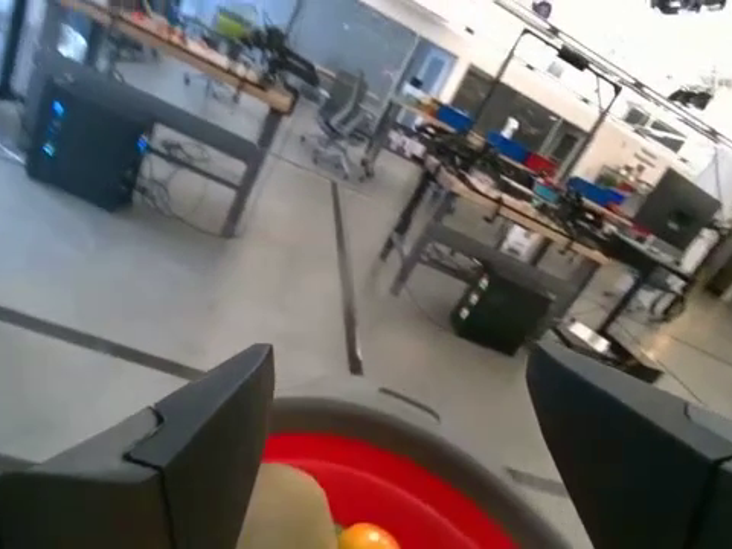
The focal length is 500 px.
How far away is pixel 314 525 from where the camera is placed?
155 millimetres

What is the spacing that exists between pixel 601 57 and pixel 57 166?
426.8 centimetres

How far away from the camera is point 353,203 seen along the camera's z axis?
5.037 meters

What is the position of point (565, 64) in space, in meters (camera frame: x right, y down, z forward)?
(1.749, -1.845, 4.312)

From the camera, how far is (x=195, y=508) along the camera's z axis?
0.067m

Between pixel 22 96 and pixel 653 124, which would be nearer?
pixel 22 96

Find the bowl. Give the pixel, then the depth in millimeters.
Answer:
(446,481), 223 millimeters

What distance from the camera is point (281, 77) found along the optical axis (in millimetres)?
3000

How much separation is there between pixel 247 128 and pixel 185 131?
0.402 meters

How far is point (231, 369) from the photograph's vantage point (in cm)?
8.8

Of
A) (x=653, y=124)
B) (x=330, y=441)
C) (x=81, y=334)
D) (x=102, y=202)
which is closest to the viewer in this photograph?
(x=330, y=441)

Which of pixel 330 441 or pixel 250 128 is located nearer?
pixel 330 441

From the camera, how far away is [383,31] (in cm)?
426.5

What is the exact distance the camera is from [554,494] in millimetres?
2408

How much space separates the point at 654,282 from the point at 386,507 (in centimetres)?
521.7

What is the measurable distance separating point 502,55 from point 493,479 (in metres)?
4.763

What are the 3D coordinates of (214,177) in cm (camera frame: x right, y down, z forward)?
(-102.8, -65.6, 332.3)

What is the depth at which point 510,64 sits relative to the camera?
14.192ft
